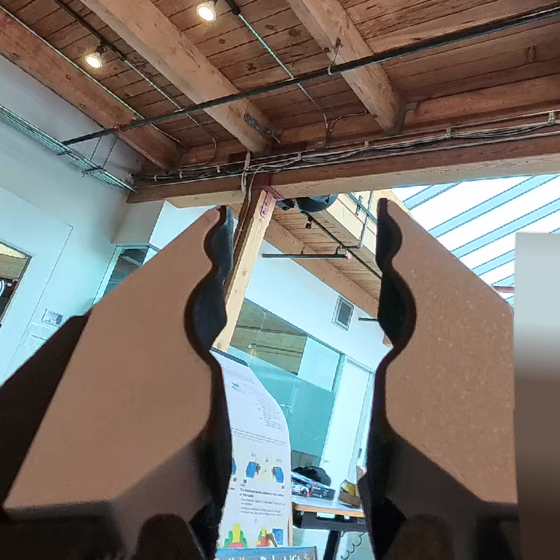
[request] Please report the distance between the lens and the surface at <75, 168>. I need it in m. Return JSON.
[reply] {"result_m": 5.00}
[request] Tell me the distance from the viewpoint to the surface at <256, 71>. I need it in m. Return JSON.
[reply] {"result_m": 3.70}
[request] At what distance from the camera does the surface at <53, 217> appear? I need it in m. Return JSON.
[reply] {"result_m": 4.89}
[request] I need to know: is the surface at <349, 43> nearer the camera than the surface at <24, 90> is? Return JSON.
[reply] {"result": true}
[request] How far away does the surface at <313, 110> sit from the point where this was shot? I need it in m. Return JSON.
[reply] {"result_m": 3.95}
[request] What's the camera depth reading for the surface at <15, 0>? I need it in m. Return JSON.
[reply] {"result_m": 3.73}
[request] From the surface at <349, 43>, how far is the surface at <75, 168>? I need it in m. Return JSON.
[reply] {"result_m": 3.18}
